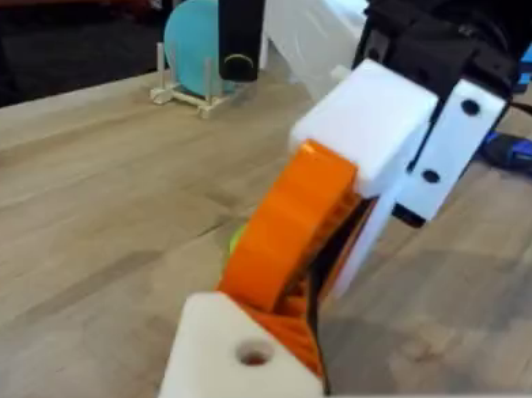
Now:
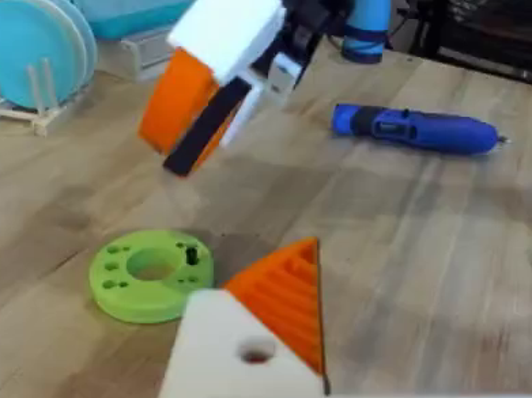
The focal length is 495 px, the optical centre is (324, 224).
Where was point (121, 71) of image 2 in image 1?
[278, 73]
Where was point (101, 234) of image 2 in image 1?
[243, 211]
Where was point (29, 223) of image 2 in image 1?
[185, 192]
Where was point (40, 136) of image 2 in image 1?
[202, 119]
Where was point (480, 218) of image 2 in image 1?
out of view
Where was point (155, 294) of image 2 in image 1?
hidden
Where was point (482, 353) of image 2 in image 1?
out of view
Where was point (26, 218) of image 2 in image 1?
[184, 187]
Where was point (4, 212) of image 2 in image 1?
[167, 179]
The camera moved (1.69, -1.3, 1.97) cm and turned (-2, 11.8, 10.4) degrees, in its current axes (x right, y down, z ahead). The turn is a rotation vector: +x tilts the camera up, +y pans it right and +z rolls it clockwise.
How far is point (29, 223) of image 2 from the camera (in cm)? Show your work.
Same point in image 1: (185, 192)
Lens distortion: small
Corrected for the turn = (185, 192) rotated by (2, -11.8, -10.4) degrees = (61, 209)
Shift in x = 61 − 29 = 32 px
Pixels from centre = 61 − 324 = -263 px
Depth = (focal length × move right − pixels from centre × move ahead) / shift = (495 × 1.69 − (-263) × 1.97) / 32 = (836.55 − (-518.11)) / 32 = 1354.66 / 32 = 42.3 cm
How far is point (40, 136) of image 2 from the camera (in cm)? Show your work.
Same point in image 1: (202, 119)
Lens distortion: small
Corrected for the turn = (202, 119) rotated by (2, -11.8, -10.4) degrees = (65, 127)
Shift in x = 65 − 40 = 25 px
Pixels from centre = 65 − 324 = -259 px
Depth = (focal length × move right − pixels from centre × move ahead) / shift = (495 × 1.69 − (-259) × 1.97) / 25 = (836.55 − (-510.23)) / 25 = 1346.78 / 25 = 53.9 cm
